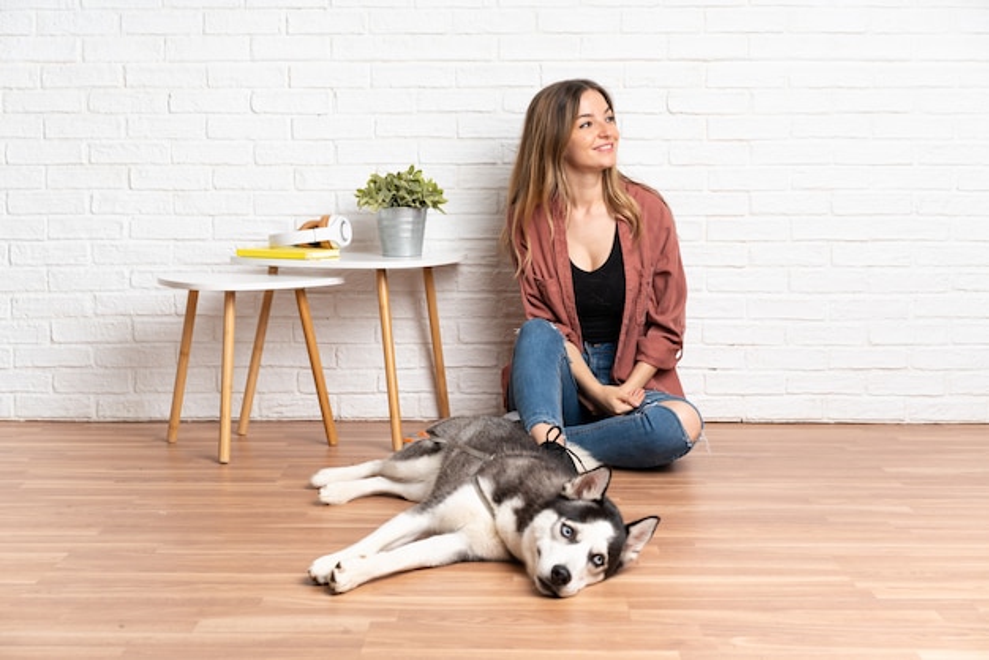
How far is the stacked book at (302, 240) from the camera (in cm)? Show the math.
Edge pixels: (235, 251), (352, 234)
True span ~ 34.2 cm
Span in pixels = sqrt((352 - 235)**2 + (251 - 234)**2) = 118 px
Focal length ~ 1160 px
Distance = focal length * true span / span in pixels = 1160 * 34.2 / 118 = 336.2 cm
